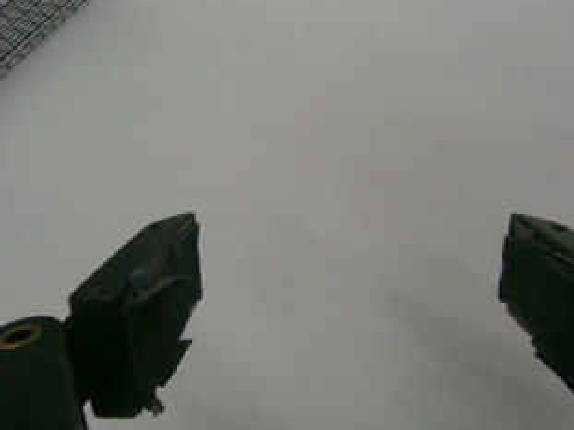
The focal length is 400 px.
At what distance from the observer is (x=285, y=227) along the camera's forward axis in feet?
0.60

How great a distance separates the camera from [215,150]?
8.86 inches

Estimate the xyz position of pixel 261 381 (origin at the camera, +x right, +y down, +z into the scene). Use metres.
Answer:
(-0.010, 0.063, 0.152)

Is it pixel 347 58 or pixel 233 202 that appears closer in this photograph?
pixel 233 202

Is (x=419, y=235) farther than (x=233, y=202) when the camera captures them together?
No

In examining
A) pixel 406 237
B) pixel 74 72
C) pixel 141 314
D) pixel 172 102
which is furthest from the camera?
pixel 74 72

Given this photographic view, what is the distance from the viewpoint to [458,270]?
0.15m

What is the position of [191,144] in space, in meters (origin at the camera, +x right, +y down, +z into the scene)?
(-0.054, -0.040, 0.234)

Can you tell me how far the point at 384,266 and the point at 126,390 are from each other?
111 millimetres

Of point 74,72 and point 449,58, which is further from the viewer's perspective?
point 74,72

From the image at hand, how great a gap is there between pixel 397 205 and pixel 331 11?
0.15 metres

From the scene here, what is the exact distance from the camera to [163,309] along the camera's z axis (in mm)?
77

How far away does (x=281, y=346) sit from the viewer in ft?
0.51

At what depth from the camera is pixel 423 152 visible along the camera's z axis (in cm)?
17.7

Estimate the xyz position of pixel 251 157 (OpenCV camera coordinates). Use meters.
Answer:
(-0.018, -0.030, 0.212)

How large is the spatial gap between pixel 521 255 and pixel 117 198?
0.682 ft

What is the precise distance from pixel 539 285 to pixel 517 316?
0.01 meters

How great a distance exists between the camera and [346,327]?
15.1cm

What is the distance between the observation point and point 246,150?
0.710ft

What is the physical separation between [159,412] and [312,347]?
0.06 m

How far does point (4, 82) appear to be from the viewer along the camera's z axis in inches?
13.68

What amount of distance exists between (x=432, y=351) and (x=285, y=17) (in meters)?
0.23

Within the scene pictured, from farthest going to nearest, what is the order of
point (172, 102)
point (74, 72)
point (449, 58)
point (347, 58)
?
point (74, 72)
point (172, 102)
point (347, 58)
point (449, 58)
